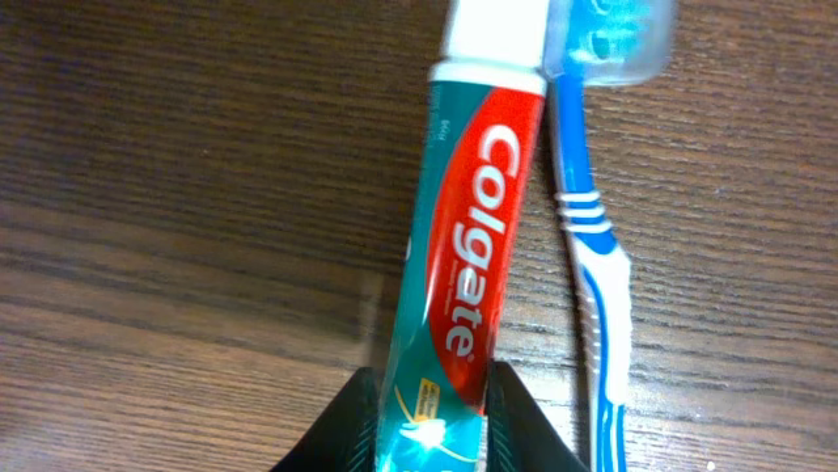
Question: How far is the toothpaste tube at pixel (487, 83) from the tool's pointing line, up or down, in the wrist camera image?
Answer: Up 64 millimeters

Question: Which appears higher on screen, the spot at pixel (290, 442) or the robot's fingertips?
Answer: The robot's fingertips

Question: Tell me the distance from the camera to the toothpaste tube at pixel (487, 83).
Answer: 81 millimeters

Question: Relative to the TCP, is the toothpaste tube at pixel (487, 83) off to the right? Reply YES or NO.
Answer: YES

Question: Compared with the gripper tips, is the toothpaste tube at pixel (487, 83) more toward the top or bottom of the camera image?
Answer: Top

